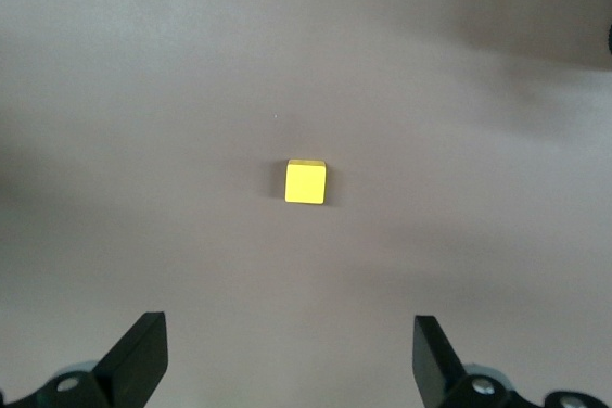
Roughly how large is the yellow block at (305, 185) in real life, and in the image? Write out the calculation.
Real span ≈ 5.3 cm
Edge pixels: (304, 202), (307, 161)
Span in the image = √((307 - 304)² + (202 - 161)²) = 41 px
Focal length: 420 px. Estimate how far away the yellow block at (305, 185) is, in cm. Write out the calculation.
Distance = focal length · real span / span in the image = 420 · 5.3 / 41 = 54.3 cm
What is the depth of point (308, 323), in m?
0.623
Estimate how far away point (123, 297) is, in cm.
61.1
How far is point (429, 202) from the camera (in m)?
0.593
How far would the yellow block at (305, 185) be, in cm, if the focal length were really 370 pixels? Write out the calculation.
Distance = focal length · real span / span in the image = 370 · 5.3 / 41 = 47.8 cm
